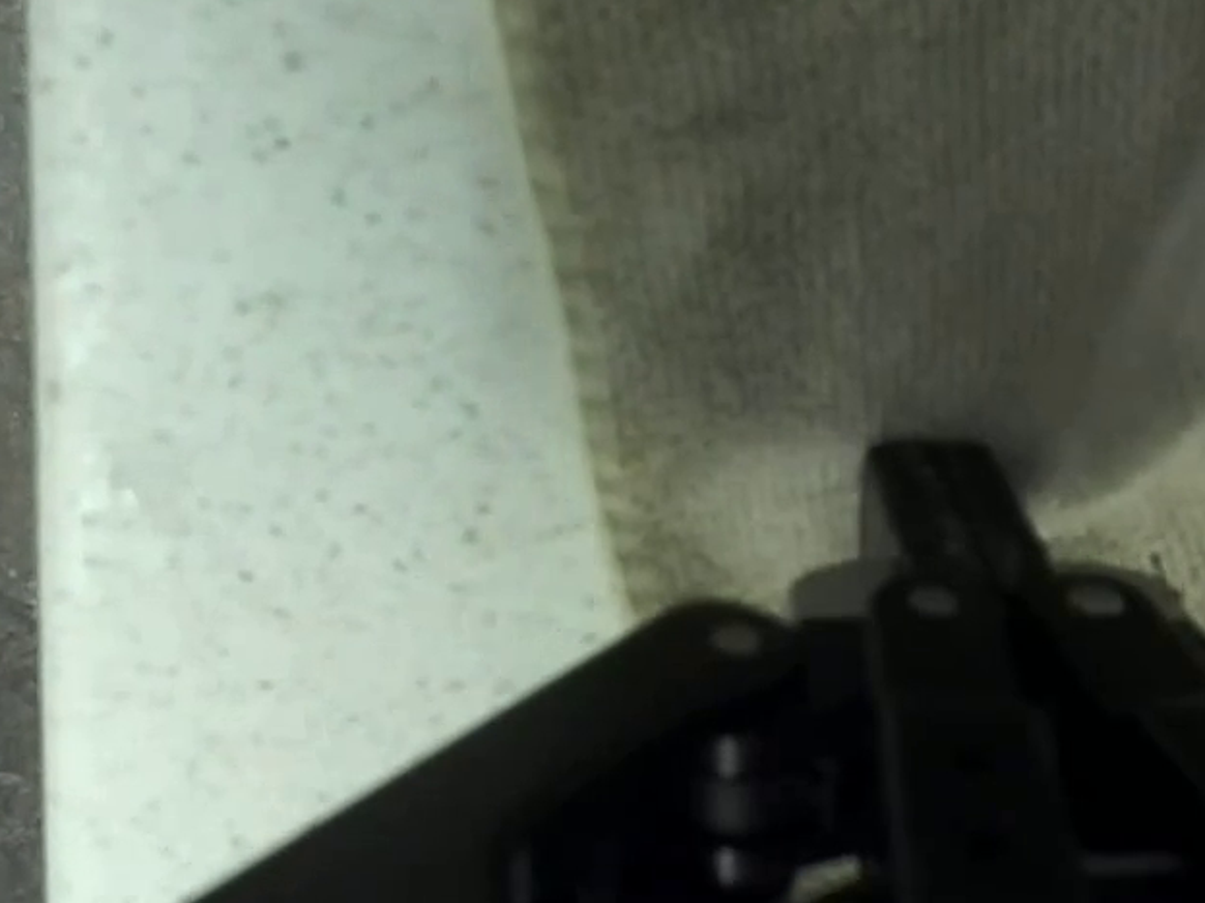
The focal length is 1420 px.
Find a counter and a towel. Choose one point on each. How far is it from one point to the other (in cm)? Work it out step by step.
Counter: pixel (291, 236), depth ≈ 13.8 cm
Towel: pixel (811, 84), depth ≈ 14.1 cm
Gap across the image ≈ 5.3 cm
Depth gap = 14.1 − 13.8 = 0.3 cm
Total distance = √(gap across the image² + depth gap²) = √(5.3² + 0.3²) = 5.3 cm
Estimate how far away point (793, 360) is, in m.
0.16
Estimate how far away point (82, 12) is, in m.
0.12
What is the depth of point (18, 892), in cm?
143.9
